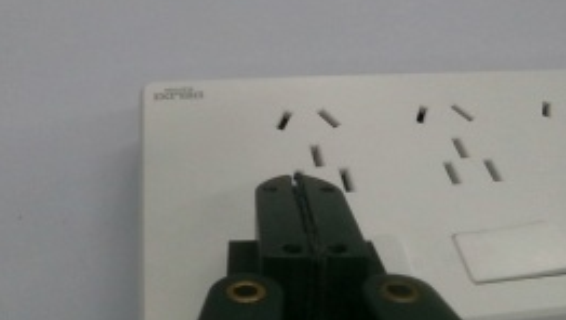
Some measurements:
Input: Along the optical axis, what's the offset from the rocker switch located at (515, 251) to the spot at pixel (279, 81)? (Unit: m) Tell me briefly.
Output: The spot at pixel (279, 81) is 0.031 m farther back.
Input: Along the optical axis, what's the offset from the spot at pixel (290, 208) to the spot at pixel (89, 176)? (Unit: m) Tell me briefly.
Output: The spot at pixel (89, 176) is 0.056 m farther back.
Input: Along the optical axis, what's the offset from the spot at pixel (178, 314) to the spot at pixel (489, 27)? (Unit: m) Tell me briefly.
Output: The spot at pixel (489, 27) is 0.138 m farther back.
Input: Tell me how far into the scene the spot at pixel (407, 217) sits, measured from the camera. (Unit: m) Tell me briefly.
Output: The spot at pixel (407, 217) sits about 0.125 m away.
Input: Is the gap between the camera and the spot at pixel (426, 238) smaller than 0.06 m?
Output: No
